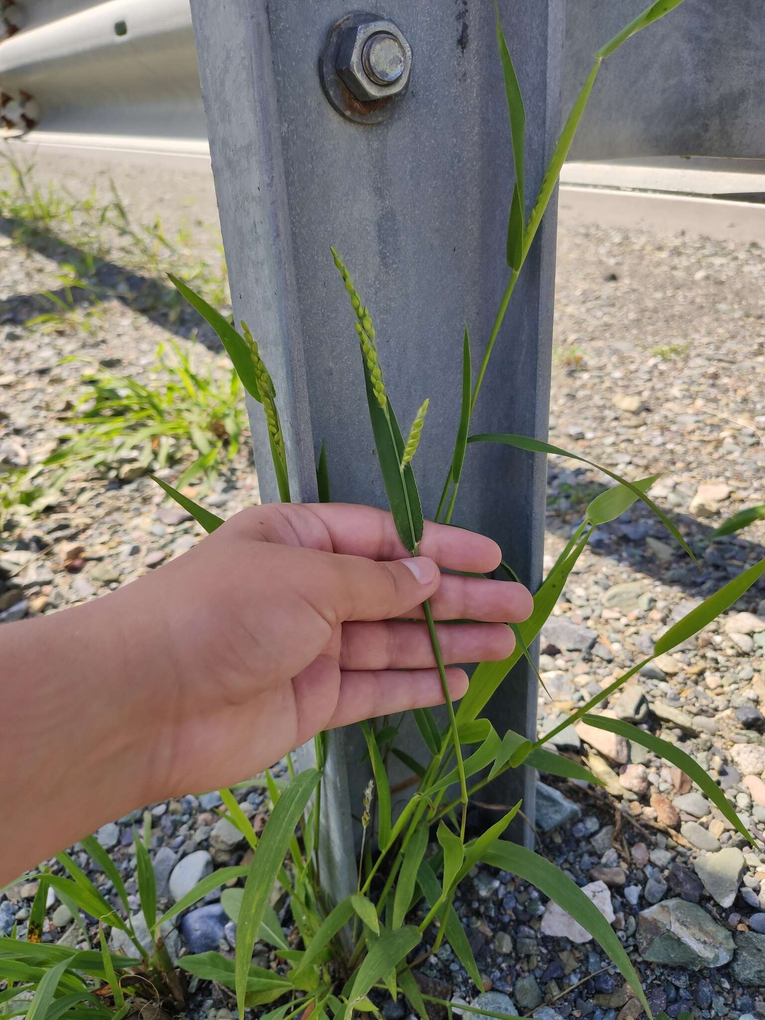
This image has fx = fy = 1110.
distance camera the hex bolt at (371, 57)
48.5 centimeters or so.
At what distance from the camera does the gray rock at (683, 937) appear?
Estimated at 64.9 centimeters.
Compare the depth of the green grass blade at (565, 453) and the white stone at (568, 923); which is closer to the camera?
The green grass blade is in front.
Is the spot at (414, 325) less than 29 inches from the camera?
yes
